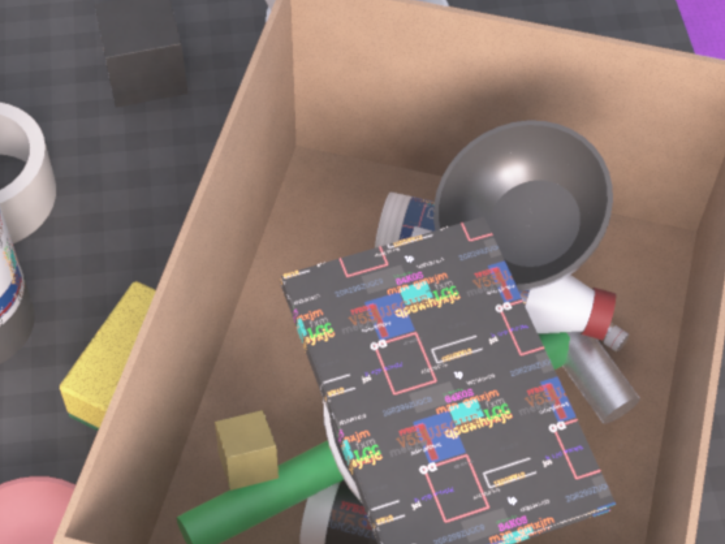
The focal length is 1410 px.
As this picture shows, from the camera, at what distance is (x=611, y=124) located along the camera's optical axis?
0.928 m

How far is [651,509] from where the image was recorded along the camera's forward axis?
87.4cm

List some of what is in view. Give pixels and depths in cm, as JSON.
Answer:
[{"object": "cube", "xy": [246, 449], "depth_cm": 78.9}, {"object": "book", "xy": [443, 398], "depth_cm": 76.2}, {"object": "bowl", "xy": [531, 198], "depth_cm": 85.6}]

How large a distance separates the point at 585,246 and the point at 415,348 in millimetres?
125

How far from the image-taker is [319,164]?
1024 millimetres

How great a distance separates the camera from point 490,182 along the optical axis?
86.2 cm

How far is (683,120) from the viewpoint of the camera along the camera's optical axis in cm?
90.8

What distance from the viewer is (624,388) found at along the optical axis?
0.861 metres

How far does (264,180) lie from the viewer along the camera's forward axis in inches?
37.56

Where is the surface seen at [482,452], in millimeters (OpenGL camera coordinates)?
(63, -95, -750)

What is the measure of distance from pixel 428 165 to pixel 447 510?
34.4cm

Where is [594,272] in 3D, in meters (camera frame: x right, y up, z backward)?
(0.159, 0.000, -0.976)

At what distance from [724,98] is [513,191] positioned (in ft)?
0.479

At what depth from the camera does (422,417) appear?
0.756m
